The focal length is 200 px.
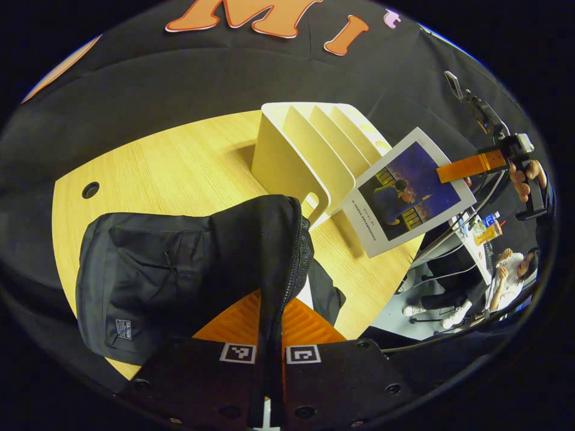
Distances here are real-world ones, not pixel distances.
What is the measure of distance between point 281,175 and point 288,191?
0.035m

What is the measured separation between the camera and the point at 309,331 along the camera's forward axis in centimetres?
8.8

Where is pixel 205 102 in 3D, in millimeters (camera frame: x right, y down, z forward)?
(-219, -365, 416)

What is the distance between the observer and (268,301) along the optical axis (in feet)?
0.376

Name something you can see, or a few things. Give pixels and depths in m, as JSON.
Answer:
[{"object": "black schoolbag", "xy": [156, 269], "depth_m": 0.230}, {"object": "cream bookshelf", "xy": [305, 161], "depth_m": 0.280}]

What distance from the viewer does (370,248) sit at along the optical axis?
0.345 metres

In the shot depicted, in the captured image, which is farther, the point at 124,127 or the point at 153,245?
the point at 124,127

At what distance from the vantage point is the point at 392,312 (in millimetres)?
1100

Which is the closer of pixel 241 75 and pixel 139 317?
pixel 139 317

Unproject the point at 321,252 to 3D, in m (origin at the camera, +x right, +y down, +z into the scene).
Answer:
(0.070, 0.083, 0.373)

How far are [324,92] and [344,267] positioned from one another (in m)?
0.746

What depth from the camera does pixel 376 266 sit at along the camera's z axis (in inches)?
15.60

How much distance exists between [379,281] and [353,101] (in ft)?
2.619

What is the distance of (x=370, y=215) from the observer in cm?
33.9

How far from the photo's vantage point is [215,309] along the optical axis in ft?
0.768

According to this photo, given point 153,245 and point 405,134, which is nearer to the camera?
point 153,245

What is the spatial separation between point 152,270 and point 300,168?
0.967 feet

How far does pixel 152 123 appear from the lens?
1.190 feet
